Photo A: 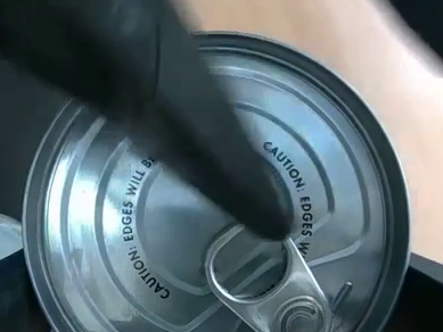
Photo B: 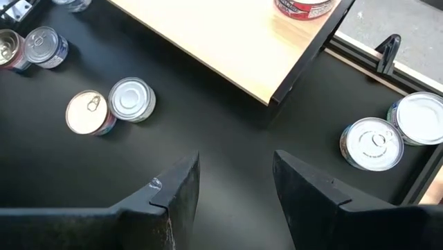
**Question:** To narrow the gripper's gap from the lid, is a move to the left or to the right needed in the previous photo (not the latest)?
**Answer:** left

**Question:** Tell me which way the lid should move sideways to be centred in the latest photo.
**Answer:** right

